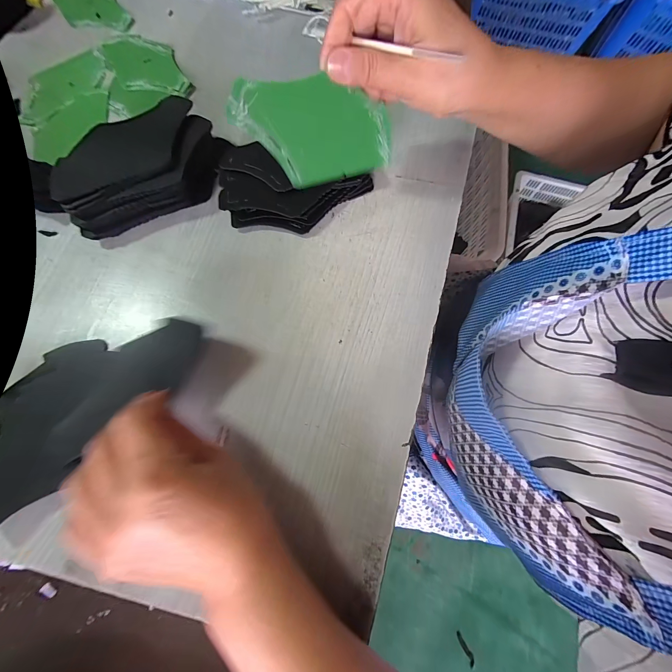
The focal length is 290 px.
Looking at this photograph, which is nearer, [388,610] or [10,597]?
[10,597]

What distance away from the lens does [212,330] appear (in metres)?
0.26

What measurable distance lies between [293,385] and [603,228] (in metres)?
0.24

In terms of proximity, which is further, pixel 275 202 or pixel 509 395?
pixel 275 202

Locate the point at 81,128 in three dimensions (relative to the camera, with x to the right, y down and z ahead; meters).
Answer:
(-0.282, -0.231, 0.317)

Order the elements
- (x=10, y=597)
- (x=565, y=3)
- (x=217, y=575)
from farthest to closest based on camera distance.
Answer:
(x=565, y=3) → (x=10, y=597) → (x=217, y=575)

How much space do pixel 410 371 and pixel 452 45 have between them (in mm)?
232

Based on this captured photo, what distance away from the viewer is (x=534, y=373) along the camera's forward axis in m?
0.20

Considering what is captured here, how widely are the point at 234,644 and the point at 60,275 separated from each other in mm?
326

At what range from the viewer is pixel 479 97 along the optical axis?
0.690 ft

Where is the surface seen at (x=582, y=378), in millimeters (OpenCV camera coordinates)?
(146, 25, 170)

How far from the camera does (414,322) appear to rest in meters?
0.27

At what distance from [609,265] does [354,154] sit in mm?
205

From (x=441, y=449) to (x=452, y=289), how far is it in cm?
23.2

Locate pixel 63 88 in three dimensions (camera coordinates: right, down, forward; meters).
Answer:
(-0.307, -0.279, 0.323)

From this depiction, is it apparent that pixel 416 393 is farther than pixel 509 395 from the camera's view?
Yes

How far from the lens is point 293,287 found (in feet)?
0.89

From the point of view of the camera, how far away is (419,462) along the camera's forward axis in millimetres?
375

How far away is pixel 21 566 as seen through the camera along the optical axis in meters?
0.21

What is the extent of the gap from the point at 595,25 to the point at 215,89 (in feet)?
5.88

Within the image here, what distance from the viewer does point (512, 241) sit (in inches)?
39.48

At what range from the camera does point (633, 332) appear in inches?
6.46

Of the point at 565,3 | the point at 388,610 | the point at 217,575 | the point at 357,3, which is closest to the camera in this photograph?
the point at 217,575
